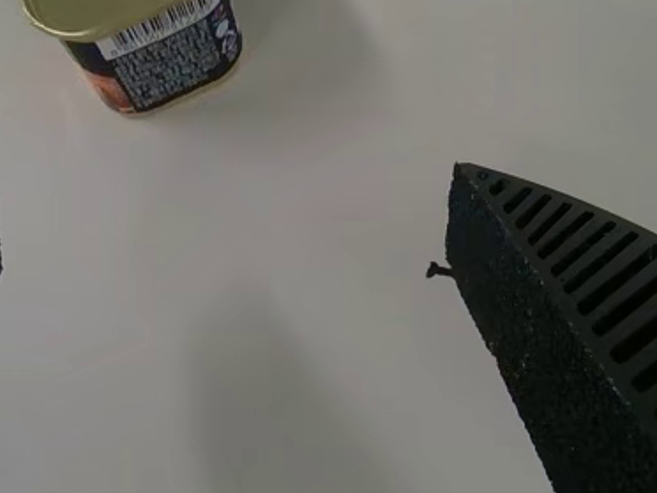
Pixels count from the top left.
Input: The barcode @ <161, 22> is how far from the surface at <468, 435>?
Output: 13.5 centimeters
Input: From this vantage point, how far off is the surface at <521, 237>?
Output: 10.1 centimeters
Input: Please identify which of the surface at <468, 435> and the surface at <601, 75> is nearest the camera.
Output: The surface at <468, 435>
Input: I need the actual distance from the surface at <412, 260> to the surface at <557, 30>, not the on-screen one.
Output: 8.9 centimeters
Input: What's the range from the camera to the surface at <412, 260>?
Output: 20.0 centimeters
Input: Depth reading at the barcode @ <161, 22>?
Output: 18.1 centimeters
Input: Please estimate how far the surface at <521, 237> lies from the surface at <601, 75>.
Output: 13.7 centimeters
